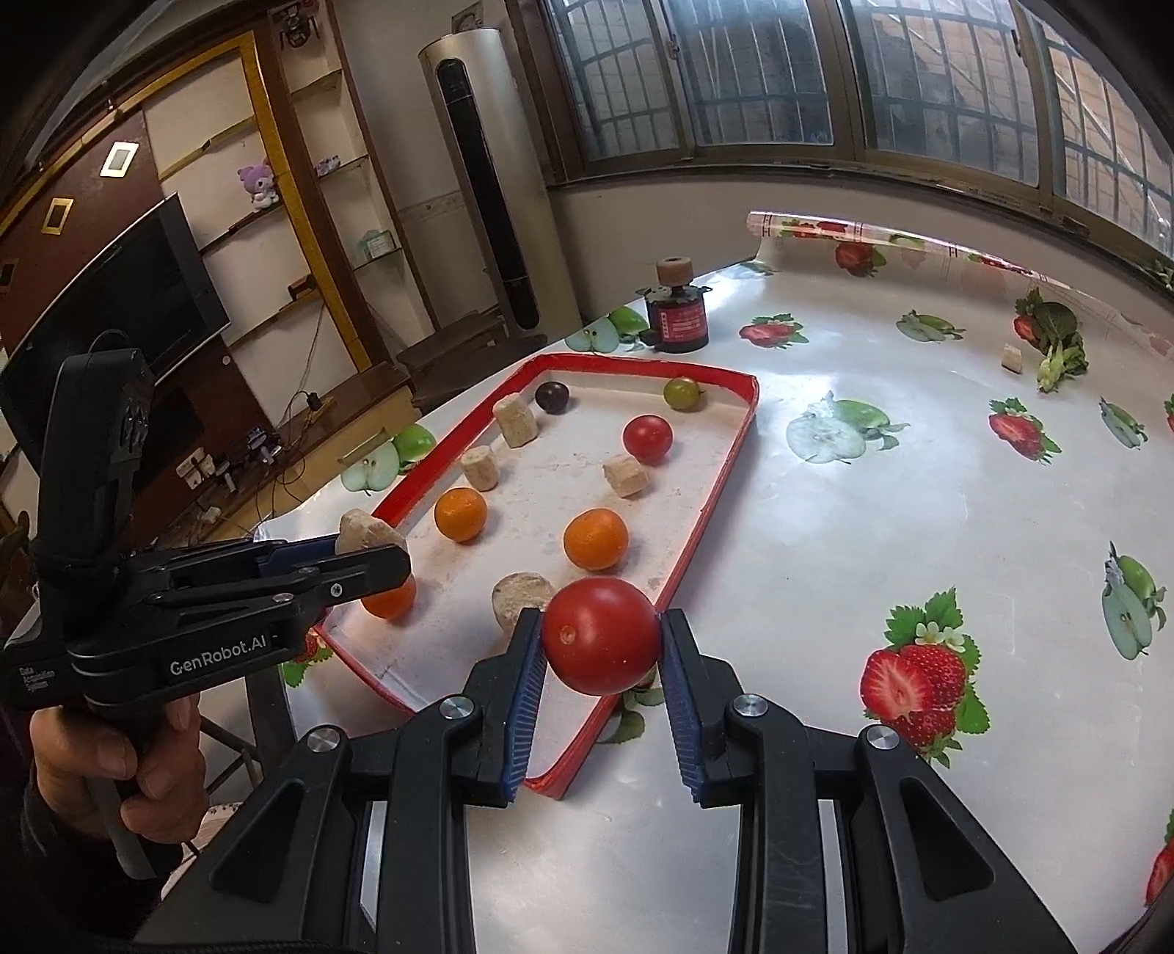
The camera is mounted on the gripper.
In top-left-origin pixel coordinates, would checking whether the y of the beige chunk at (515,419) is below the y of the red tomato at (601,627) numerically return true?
yes
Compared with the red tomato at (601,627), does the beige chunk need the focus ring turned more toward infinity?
yes
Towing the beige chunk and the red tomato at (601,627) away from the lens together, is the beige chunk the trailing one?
no
